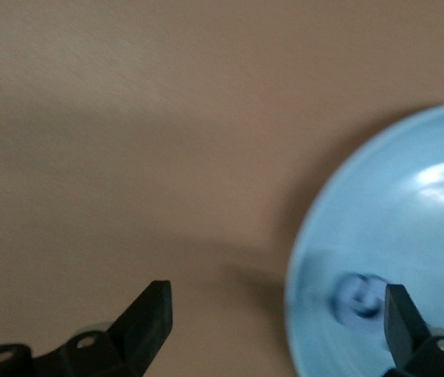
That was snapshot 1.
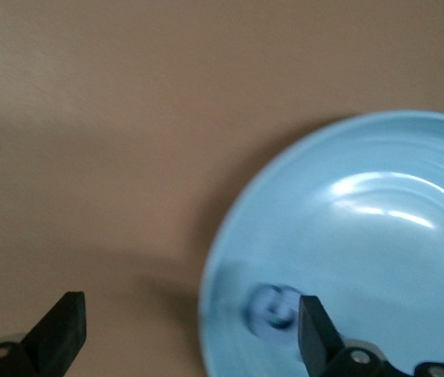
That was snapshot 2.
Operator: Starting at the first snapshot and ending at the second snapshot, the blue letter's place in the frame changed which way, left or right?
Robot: left
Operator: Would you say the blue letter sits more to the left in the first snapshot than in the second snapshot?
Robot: no
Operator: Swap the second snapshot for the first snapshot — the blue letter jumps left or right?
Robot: right
